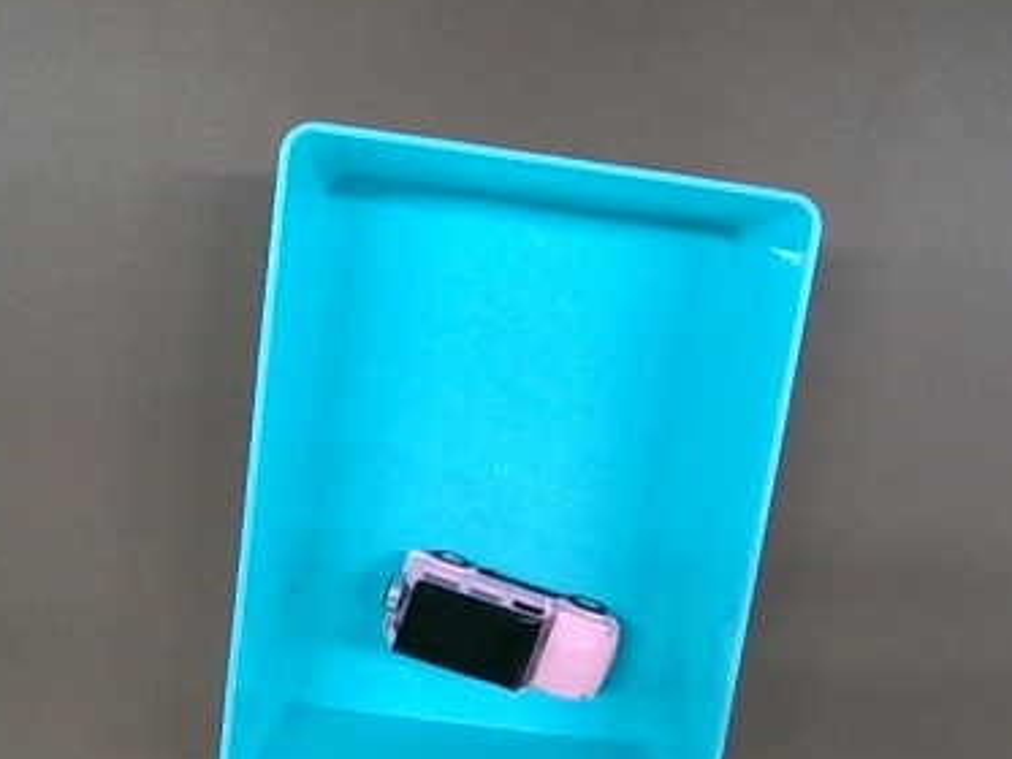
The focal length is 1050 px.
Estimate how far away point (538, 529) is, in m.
0.584
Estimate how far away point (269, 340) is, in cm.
46.6
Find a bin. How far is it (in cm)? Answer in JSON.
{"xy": [511, 304], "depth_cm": 56.2}
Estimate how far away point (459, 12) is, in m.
0.534
